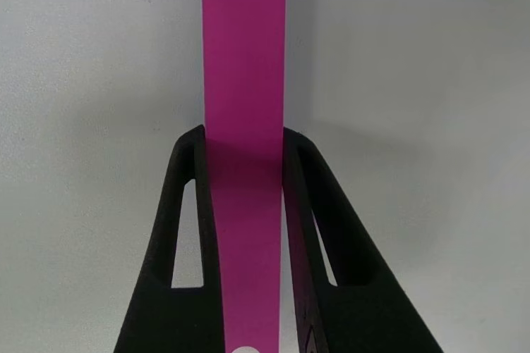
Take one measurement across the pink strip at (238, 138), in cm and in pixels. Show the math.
Actual span ~ 1.9 cm
Endpoints: (205, 138), (283, 138)
Span in the image = 283 - 205 = 78 px
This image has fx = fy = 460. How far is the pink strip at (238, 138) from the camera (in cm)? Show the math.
Depth = focal length * actual span / span in the image = 460 * 1.9 / 78 = 11.2 cm
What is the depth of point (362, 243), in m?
0.087
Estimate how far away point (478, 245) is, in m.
0.139
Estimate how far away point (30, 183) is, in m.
0.130
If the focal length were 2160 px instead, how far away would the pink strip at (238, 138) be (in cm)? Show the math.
Depth = focal length * actual span / span in the image = 2160 * 1.9 / 78 = 52.6 cm
